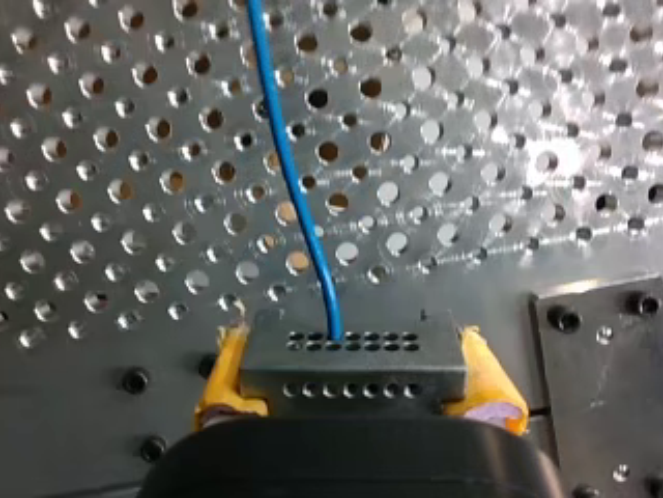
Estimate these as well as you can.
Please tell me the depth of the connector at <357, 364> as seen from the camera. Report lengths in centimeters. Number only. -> 10.8
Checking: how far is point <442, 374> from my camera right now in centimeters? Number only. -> 10.7
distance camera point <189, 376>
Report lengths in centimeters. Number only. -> 25.1
